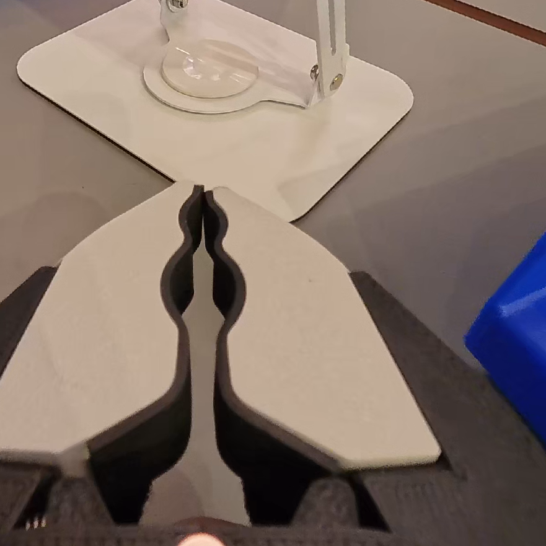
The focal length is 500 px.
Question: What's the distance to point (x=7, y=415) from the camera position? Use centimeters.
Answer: 6.7 cm.

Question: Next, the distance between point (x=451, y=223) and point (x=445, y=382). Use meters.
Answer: 0.200 m.

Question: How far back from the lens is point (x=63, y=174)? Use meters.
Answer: 0.254 m.

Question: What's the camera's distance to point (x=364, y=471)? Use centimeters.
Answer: 6.9 cm.

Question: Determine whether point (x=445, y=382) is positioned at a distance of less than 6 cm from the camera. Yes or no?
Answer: No.

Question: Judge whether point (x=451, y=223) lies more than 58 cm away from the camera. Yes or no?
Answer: No.

